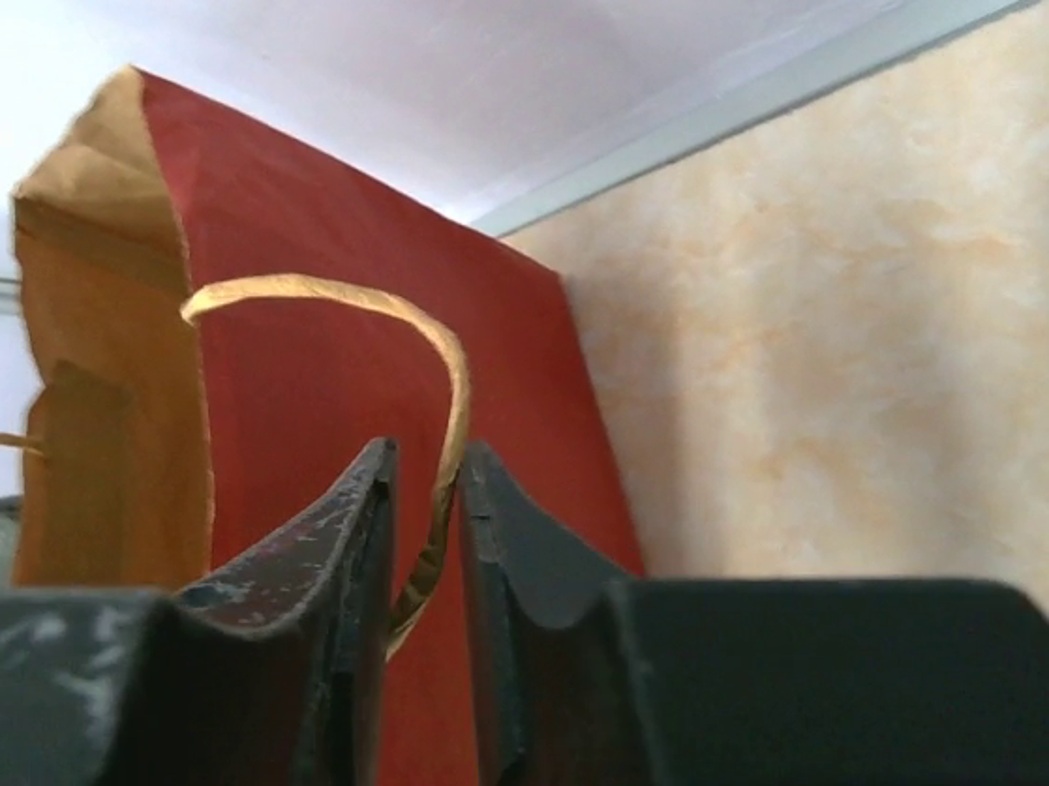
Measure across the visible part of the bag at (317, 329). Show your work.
True span ~ 26.6 cm
Endpoints: (27, 329), (573, 329)
Span in the image = 573 - 27 = 546 px
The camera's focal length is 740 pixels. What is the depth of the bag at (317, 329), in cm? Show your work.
Depth = focal length * true span / span in the image = 740 * 26.6 / 546 = 36.1 cm
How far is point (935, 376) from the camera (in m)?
0.260
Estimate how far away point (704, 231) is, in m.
0.354
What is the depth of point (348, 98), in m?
0.415
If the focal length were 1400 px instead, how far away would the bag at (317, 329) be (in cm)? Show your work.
Depth = focal length * true span / span in the image = 1400 * 26.6 / 546 = 68.2 cm
